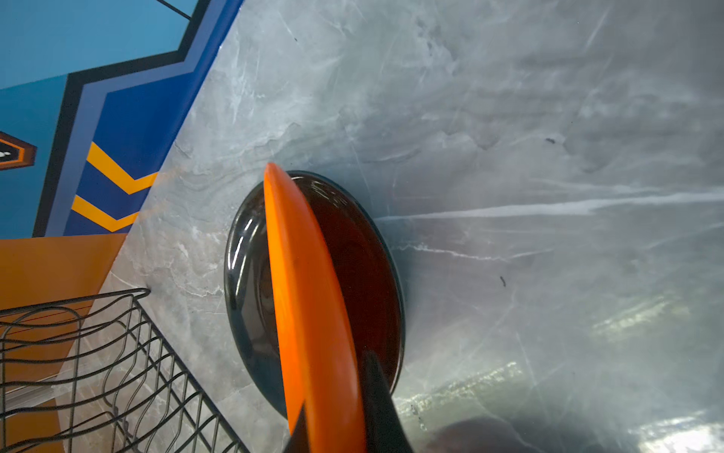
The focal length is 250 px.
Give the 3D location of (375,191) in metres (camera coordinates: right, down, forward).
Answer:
(0.014, -0.016, 0.155)

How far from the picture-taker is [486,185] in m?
0.124

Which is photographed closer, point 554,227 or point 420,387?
point 554,227

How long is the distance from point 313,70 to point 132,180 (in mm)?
302

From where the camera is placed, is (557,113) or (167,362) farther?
(167,362)

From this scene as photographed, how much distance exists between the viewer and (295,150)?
7.40 inches

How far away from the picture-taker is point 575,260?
10.8 cm

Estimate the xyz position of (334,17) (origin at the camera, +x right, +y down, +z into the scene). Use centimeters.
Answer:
(-1.2, -12.5, 16.7)

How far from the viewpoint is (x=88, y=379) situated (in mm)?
466

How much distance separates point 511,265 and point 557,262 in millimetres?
17

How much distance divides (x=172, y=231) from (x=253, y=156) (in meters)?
0.156

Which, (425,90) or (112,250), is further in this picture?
(112,250)

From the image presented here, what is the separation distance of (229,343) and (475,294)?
8.67 inches

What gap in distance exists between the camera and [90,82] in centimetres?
22.8

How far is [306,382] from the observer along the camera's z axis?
0.064 meters

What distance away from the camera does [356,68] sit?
0.160 meters

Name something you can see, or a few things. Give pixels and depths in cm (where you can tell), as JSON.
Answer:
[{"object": "plain orange round plate", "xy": [309, 293]}, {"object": "black plate", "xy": [247, 282], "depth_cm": 17.9}]

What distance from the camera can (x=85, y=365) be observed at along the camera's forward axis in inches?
18.70
